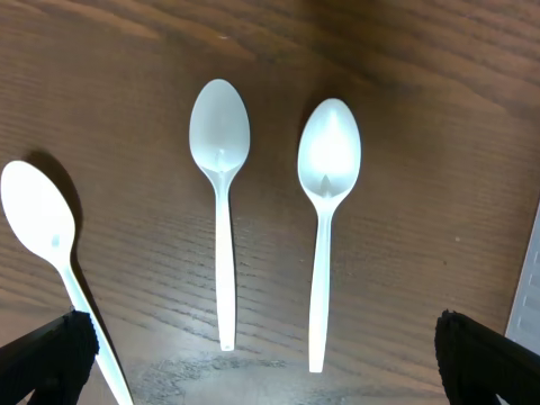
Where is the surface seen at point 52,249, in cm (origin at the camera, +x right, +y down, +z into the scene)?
(-13.5, 2.9, 22.2)

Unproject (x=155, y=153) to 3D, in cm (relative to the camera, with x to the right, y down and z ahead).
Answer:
(-7.2, -3.1, 22.9)

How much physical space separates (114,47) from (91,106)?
0.130ft

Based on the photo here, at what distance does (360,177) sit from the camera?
232 millimetres

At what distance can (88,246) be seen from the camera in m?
0.229

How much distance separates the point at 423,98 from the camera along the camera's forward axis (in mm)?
232

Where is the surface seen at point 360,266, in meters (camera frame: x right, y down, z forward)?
(0.057, 0.040, 0.233)

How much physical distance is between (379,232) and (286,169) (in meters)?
0.071

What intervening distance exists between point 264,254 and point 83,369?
5.83 inches

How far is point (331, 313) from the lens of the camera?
23.3 centimetres

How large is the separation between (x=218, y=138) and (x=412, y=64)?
13.0 cm

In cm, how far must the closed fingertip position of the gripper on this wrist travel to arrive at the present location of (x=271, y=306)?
14.1

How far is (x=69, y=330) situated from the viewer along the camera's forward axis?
84mm

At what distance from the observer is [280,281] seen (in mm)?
232

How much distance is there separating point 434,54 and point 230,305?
0.671 feet

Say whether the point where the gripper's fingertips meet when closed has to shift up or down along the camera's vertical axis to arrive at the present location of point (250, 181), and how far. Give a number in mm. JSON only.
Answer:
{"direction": "up", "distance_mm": 47}

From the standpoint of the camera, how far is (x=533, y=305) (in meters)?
0.222

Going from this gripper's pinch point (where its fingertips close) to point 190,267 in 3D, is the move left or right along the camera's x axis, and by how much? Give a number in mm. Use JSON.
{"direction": "left", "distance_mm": 47}

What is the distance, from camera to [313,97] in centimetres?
23.1

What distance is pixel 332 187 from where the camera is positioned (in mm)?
221

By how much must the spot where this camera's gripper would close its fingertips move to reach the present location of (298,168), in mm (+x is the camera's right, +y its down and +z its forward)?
(21, -55, 126)

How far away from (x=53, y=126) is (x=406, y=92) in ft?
0.738
